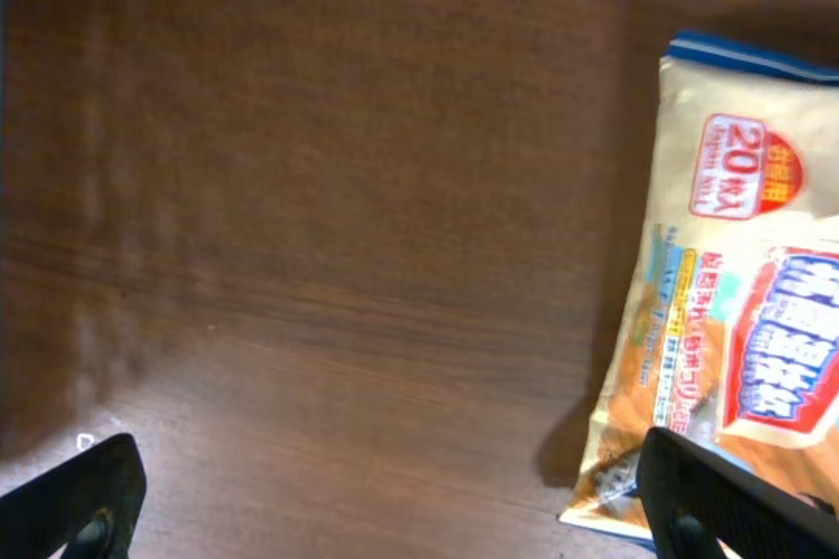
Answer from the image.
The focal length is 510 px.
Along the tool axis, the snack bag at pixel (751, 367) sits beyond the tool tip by 98 millimeters.
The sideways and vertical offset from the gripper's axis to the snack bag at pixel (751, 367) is 146 millimeters right and 49 millimeters down.
